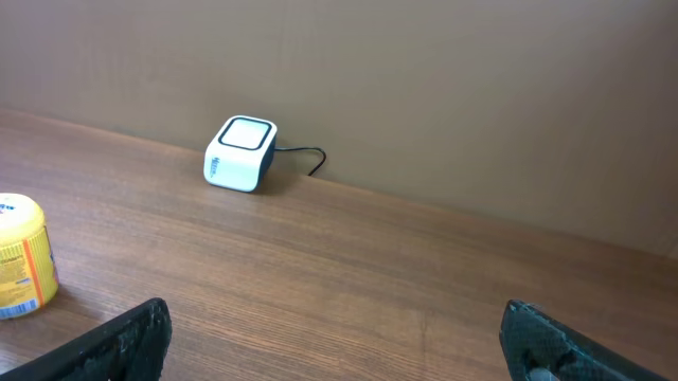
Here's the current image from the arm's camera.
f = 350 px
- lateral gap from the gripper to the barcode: left by 25.6 cm
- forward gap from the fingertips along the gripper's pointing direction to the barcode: 13.9 cm
